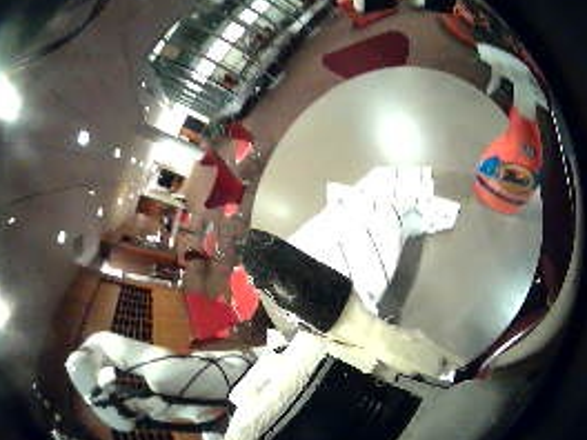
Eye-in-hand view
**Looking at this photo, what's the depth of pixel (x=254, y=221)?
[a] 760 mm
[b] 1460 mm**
[a]

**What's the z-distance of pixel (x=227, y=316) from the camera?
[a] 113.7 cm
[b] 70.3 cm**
[a]

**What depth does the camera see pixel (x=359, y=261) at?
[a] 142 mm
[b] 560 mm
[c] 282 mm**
[c]

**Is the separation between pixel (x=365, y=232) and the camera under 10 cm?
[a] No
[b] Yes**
[a]

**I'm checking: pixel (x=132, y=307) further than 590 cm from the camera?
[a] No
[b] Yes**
[a]

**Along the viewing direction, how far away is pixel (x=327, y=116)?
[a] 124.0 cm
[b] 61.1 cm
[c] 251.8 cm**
[b]

